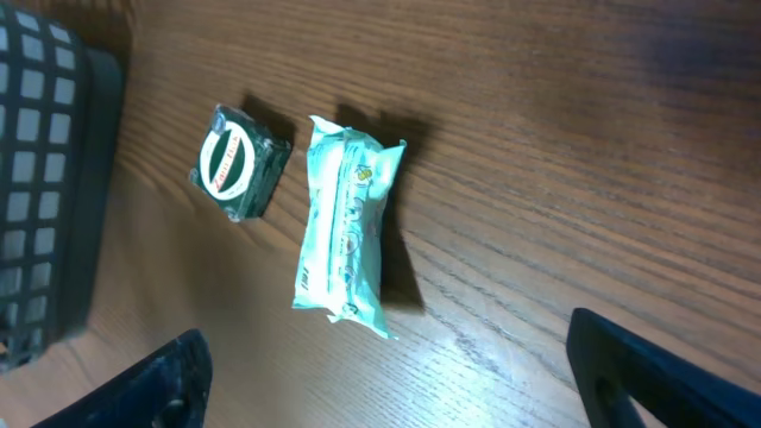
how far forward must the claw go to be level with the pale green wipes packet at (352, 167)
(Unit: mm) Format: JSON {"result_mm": 119}
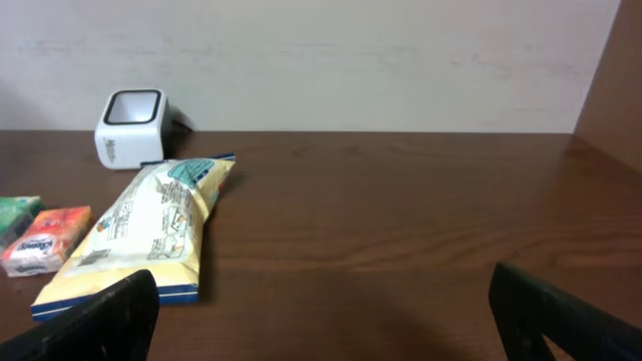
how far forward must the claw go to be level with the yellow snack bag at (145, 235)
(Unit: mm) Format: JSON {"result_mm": 183}
